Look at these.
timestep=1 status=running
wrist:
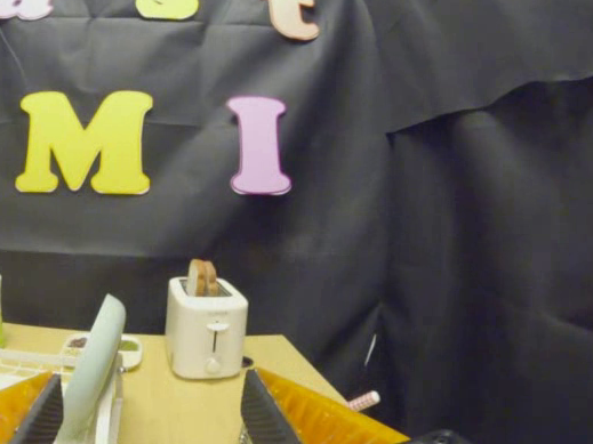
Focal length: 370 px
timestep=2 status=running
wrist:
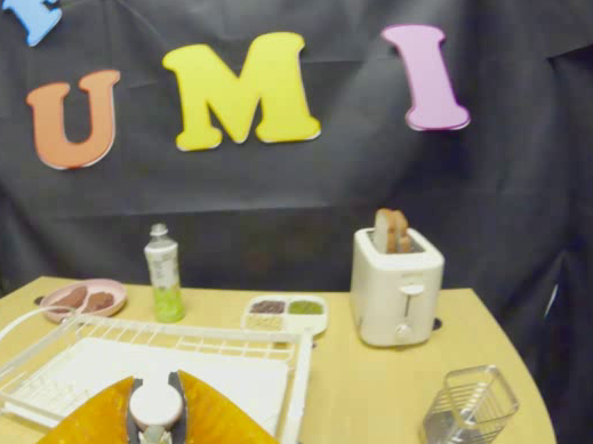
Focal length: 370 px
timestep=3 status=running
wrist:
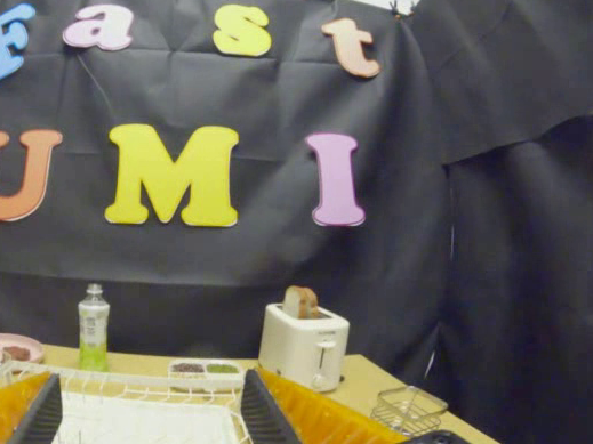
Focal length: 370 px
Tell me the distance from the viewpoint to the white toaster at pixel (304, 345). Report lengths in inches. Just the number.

25.1

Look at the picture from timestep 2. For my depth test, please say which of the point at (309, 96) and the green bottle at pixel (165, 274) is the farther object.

point at (309, 96)

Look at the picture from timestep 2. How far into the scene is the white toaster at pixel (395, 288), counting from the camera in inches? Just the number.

22.0

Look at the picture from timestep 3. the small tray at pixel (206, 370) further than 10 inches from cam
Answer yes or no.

yes

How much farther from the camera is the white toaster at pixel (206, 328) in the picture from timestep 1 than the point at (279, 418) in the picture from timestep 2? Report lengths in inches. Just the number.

6.7

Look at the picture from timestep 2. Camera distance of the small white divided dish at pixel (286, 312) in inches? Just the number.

27.8

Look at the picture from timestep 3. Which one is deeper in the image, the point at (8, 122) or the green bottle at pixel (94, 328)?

point at (8, 122)

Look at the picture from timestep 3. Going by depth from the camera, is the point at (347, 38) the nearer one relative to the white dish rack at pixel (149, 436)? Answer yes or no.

no

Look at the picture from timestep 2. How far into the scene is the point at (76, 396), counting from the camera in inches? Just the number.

14.5

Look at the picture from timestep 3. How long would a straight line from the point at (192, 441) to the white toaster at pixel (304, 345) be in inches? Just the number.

11.6

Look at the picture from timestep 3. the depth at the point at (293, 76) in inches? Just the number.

41.6

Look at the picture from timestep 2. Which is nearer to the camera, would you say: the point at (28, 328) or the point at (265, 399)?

point at (265, 399)

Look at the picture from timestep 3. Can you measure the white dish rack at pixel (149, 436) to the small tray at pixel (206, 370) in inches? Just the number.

12.5

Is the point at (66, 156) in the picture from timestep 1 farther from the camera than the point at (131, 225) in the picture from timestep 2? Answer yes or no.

no

